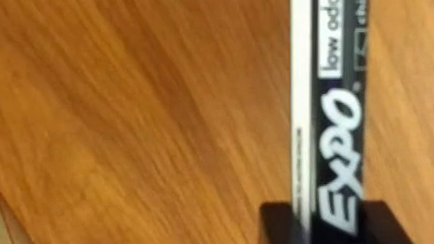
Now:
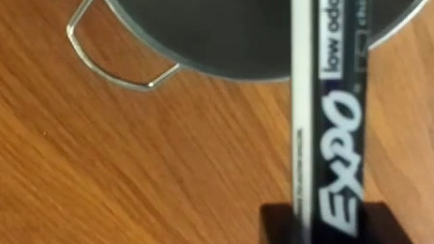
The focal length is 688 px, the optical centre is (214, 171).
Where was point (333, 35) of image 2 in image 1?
moved
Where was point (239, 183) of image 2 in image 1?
out of view
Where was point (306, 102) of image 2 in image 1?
moved
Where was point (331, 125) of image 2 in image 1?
moved
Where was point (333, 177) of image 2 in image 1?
moved
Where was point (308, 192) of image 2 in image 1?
moved
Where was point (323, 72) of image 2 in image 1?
moved
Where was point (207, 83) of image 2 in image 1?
out of view
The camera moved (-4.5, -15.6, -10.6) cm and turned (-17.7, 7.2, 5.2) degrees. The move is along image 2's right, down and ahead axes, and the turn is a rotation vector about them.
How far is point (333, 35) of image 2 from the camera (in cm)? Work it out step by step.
Same point in image 1: it moved, so can't triangulate
Estimated depth ≈ 15.3 cm
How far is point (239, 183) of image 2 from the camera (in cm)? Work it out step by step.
Same point in image 1: out of view, so can't triangulate
Estimated depth ≈ 32.0 cm
